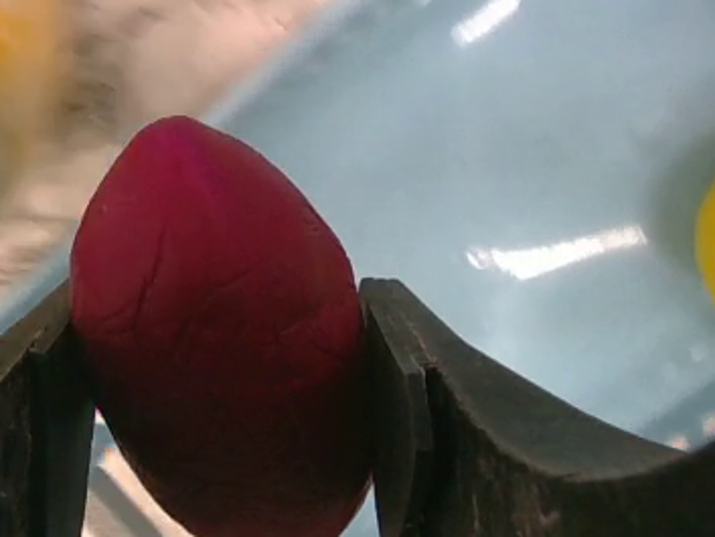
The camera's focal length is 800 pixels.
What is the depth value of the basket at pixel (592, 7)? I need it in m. About 0.291m.
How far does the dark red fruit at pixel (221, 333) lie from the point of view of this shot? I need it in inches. About 4.3in.
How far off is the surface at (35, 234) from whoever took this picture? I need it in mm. About 323mm.
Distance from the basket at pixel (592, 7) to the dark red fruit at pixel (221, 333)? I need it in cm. About 23.3cm.
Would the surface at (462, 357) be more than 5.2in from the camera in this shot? No.
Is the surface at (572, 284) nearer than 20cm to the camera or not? No.
